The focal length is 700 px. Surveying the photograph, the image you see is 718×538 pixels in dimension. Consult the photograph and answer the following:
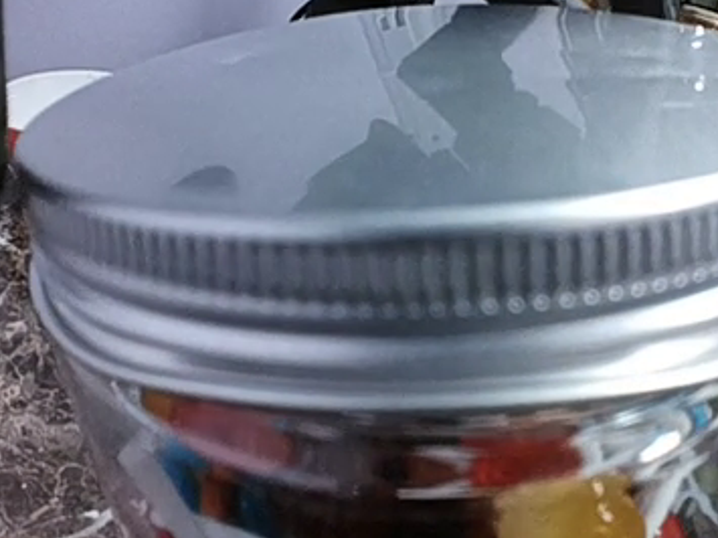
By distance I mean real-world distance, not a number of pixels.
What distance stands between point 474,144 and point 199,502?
36 millimetres

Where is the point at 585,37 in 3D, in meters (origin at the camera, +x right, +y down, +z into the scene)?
(0.028, -0.028, 0.078)

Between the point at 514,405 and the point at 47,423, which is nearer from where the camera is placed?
the point at 514,405

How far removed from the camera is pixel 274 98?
2.60 inches

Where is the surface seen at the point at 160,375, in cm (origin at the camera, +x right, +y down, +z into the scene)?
(-1.5, 0.8, 5.0)

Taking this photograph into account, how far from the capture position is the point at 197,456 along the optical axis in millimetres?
52

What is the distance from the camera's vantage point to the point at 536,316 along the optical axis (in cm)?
4.3

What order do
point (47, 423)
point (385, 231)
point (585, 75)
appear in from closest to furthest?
point (385, 231) → point (585, 75) → point (47, 423)

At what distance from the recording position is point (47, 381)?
288mm

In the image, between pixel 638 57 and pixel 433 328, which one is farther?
pixel 638 57

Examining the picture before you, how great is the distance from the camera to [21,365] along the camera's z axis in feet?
0.956

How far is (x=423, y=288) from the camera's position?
43 millimetres

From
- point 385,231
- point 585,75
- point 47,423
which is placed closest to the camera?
point 385,231

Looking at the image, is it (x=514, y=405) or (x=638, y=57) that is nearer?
(x=514, y=405)

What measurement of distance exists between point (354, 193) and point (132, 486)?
0.110 feet

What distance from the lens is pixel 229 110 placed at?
0.064 m

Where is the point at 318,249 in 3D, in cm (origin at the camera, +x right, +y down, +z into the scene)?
(-0.3, -0.1, 4.3)

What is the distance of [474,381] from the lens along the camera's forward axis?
45mm

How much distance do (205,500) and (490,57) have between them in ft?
0.175

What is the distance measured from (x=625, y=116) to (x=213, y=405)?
4.0cm

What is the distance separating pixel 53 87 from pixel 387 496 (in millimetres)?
473

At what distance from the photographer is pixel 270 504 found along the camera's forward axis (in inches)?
2.04
